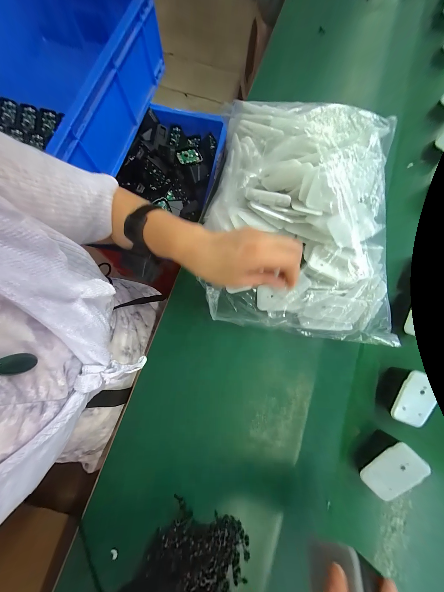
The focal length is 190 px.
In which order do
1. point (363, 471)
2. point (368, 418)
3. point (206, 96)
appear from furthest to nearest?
point (206, 96) → point (368, 418) → point (363, 471)

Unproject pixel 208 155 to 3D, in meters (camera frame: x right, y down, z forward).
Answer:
(-0.039, -0.396, 0.530)

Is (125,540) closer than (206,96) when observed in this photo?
Yes

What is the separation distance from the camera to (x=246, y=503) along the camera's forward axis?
288mm

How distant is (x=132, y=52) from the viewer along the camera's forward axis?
1.365 ft

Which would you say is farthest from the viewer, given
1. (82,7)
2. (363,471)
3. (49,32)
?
(49,32)

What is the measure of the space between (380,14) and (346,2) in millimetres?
121

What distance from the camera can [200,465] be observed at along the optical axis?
327 millimetres

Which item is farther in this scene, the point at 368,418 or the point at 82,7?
the point at 82,7

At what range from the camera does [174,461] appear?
12.94 inches

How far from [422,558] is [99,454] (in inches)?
33.96

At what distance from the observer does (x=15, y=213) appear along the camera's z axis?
142 mm

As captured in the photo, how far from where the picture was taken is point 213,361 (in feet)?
1.43

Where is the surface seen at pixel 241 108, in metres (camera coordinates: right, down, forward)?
(0.028, -0.277, 0.277)

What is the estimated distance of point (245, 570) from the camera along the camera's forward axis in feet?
0.76

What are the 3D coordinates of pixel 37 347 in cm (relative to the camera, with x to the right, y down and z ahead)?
(-15.9, 4.4, 16.2)

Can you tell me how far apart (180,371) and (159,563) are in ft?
0.82

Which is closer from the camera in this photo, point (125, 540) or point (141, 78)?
point (125, 540)

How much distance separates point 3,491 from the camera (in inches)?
6.11

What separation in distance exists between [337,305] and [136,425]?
404 millimetres

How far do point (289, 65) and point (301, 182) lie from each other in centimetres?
49.3

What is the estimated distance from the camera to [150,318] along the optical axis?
1.218ft

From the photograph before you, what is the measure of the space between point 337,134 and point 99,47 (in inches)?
25.26
